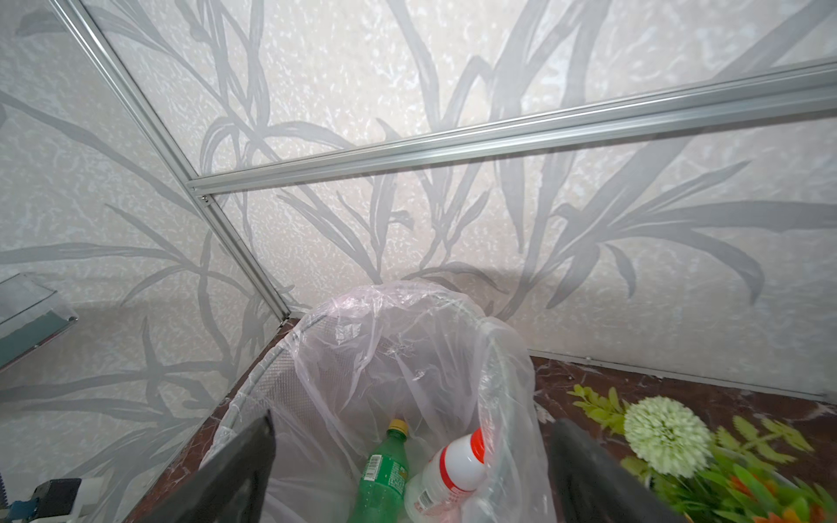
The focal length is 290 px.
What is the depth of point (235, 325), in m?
0.79
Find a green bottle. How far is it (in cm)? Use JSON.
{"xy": [382, 470], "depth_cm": 38.9}
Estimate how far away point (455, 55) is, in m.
0.34
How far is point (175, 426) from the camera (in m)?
0.67
